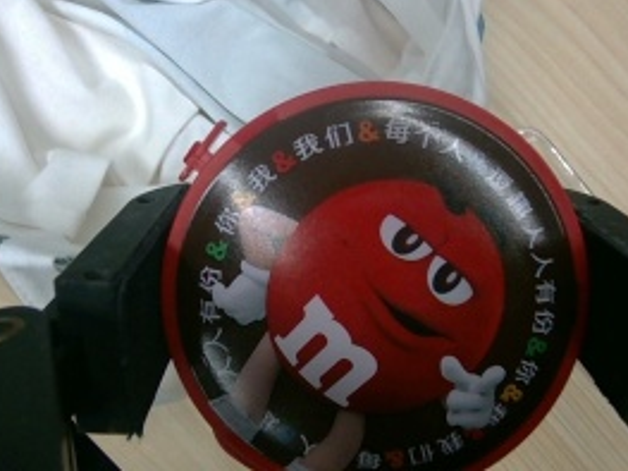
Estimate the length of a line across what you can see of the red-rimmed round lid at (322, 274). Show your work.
Actual size ≈ 5.6 cm
Endpoints: (165, 274), (583, 274)
Apparent size = 583 - 165 = 418 px
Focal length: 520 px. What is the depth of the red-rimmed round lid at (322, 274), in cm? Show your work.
Depth = focal length × actual size / apparent size = 520 × 5.6 / 418 = 7.0 cm
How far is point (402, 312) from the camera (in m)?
0.07
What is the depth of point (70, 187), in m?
0.23
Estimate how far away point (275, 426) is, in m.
0.07
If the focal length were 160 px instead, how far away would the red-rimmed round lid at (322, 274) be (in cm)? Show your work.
Depth = focal length × actual size / apparent size = 160 × 5.6 / 418 = 2.1 cm
